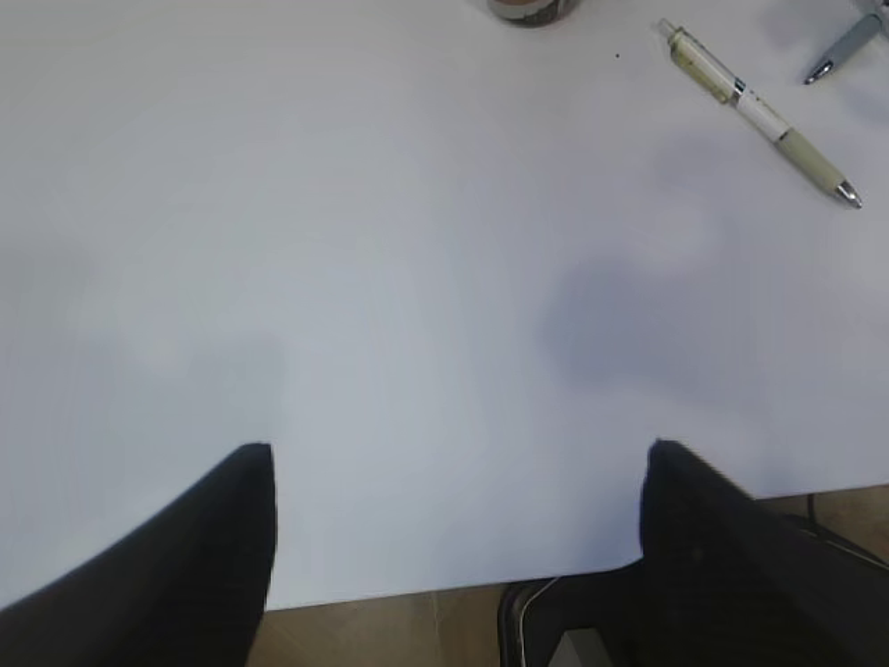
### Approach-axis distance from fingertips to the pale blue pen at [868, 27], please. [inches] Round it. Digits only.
12

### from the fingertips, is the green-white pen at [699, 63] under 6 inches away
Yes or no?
no

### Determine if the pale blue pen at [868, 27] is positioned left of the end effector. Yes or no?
no

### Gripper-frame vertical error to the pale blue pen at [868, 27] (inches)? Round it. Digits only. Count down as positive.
-3

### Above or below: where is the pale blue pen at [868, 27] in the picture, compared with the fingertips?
above

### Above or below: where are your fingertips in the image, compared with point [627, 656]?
above

